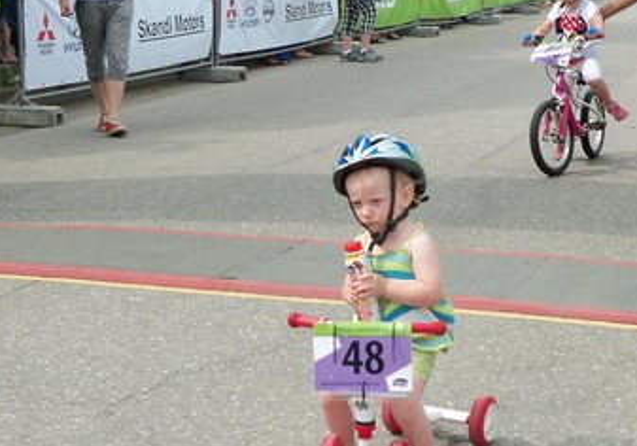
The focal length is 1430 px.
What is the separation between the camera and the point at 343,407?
4.28 meters

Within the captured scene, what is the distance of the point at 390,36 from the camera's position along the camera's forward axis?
21.7 metres

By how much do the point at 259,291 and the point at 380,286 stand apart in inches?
91.0

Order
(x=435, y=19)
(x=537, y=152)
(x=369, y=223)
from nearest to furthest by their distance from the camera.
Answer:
(x=369, y=223) → (x=537, y=152) → (x=435, y=19)

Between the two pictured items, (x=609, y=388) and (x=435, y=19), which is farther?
(x=435, y=19)

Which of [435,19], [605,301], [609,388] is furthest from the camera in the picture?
[435,19]

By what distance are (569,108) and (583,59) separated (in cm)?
40

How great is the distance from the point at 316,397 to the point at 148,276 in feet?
6.28

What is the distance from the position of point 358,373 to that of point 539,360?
1.52m

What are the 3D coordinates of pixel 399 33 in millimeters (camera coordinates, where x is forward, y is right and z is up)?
(22349, 1275, 2981)

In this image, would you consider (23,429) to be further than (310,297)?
No

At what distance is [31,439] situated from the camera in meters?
4.75

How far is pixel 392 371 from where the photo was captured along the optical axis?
404 centimetres

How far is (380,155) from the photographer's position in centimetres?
413

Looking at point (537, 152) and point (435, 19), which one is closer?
point (537, 152)

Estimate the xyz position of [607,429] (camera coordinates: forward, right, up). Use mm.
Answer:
(4663, 943, -675)

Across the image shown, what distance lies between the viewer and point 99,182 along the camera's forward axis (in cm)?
974

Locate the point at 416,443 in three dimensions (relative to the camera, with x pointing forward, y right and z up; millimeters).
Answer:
(4233, 290, -646)

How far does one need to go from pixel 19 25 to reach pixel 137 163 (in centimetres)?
305

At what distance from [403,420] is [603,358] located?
58.4 inches

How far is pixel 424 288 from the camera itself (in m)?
4.20

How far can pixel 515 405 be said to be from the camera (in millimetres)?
4933

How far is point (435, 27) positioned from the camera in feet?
74.2
